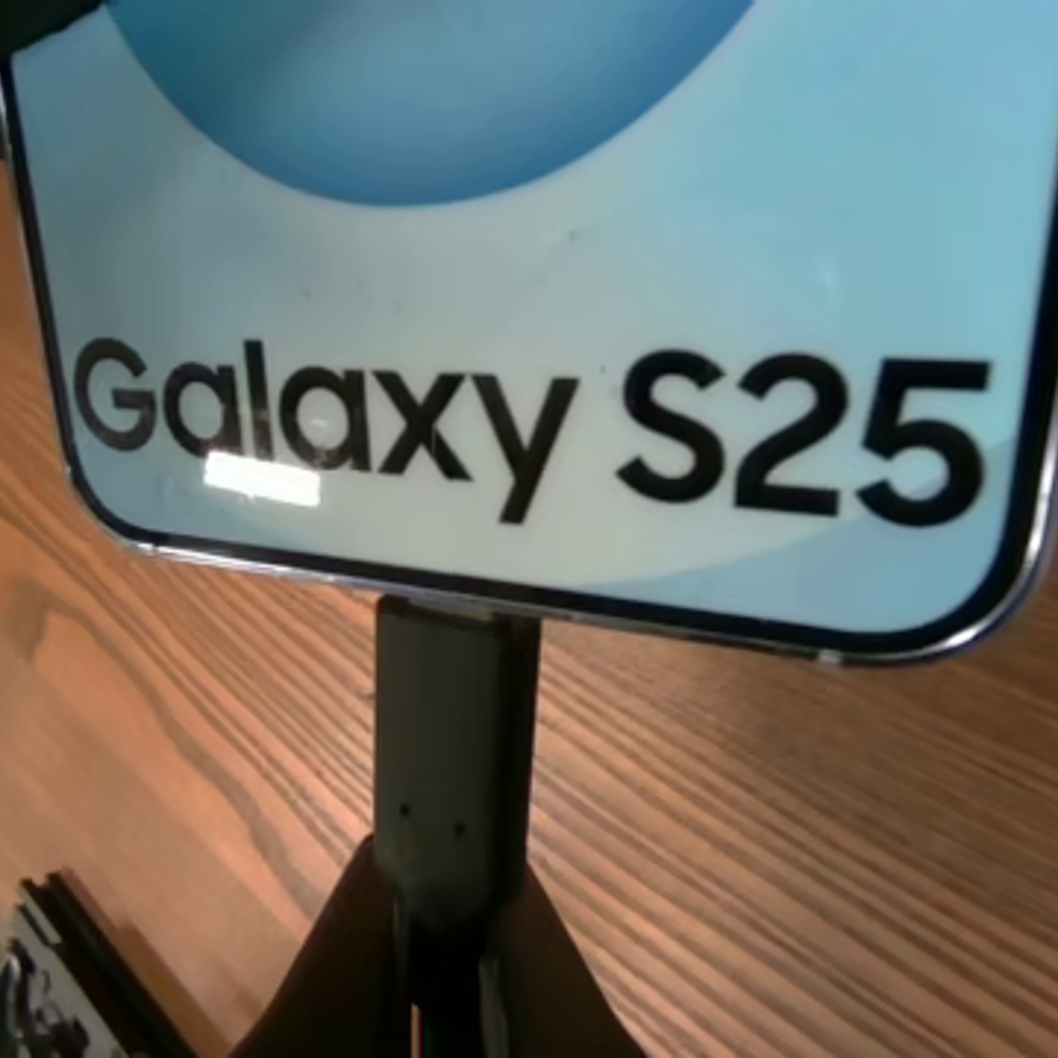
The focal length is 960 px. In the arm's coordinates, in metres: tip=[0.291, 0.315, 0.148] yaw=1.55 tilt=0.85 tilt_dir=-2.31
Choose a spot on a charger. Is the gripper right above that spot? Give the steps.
Charger: at (454, 724)
Going straight down, the gripper lands at: (903, 732)
Error right in the image: about 0.016 m, ignoring height (the point only appears left of the landing spot because of the viewpoint)
Error up in the image: about 0.017 m
Image right, in the arm's axes = (cos(yaw), sin(yaw)) = (cos(1.55), sin(1.55)) = (0.021, 1.000)
Image up, in the arm's axes = (-sin(yaw), cos(yaw)) = (-1.000, 0.021)
Move = error right * image right + error up * image up = 0.016 * (0.021, 1.000) + 0.017 * (-1.000, 0.021) = (-0.017, 0.016) m
Goal = tip + move = (0.291, 0.315) + (-0.017, 0.016) = (0.274, 0.331) m
Length of the move = sqrt((-0.017)^2 + 0.016^2) = 0.023 m
Lined up (within 0.02 m)? 0.023 >= 0.02, so no
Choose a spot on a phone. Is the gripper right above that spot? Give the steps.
Phone: at (542, 298)
Going straight down, the gripper lands at: (903, 732)
Error right in the image: about 0.033 m, ignoring height (the point only appears left of the landing spot because of the viewpoint)
Error up in the image: about 0.045 m
Image right, in the arm's axes = (cos(yaw), sin(yaw)) = (cos(1.55), sin(1.55)) = (0.021, 1.000)
Image up, in the arm's axes = (-sin(yaw), cos(yaw)) = (-1.000, 0.021)
Move = error right * image right + error up * image up = 0.033 * (0.021, 1.000) + 0.045 * (-1.000, 0.021) = (-0.044, 0.034) m
Goal = tip + move = (0.291, 0.315) + (-0.044, 0.034) = (0.247, 0.349) m
Length of the move = sqrt((-0.044)^2 + 0.034^2) = 0.056 m
Lined up (within 0.02 m)? 0.056 >= 0.02, so no
